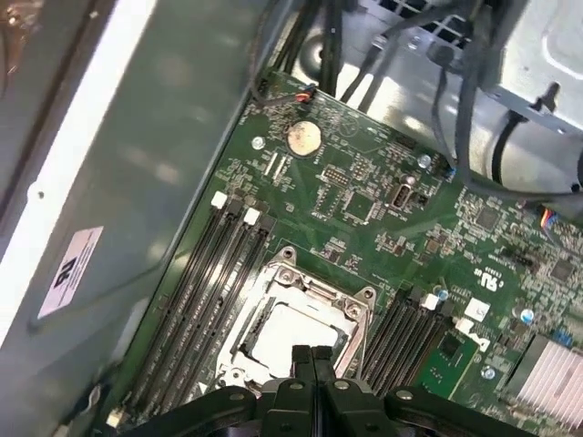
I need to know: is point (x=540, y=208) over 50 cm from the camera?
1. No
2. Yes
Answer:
1.
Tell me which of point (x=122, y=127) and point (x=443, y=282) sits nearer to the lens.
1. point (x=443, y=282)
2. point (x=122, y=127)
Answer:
2.
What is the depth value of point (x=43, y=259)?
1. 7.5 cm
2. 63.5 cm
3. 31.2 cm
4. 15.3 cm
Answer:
1.
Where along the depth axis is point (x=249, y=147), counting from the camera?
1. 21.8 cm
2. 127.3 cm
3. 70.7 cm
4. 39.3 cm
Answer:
1.
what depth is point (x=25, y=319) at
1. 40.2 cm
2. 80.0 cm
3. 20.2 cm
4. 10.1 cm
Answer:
4.
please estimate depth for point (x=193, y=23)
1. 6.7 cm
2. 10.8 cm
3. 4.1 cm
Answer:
2.
